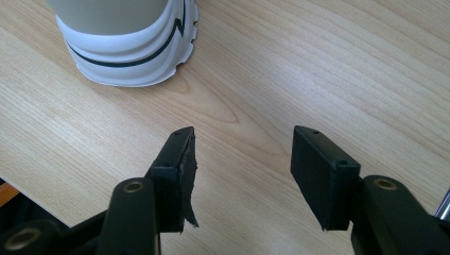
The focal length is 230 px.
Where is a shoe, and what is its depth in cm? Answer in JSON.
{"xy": [128, 49], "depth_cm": 12.0}
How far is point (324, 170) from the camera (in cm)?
7.5
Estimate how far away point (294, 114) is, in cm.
15.7
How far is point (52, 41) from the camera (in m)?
0.161
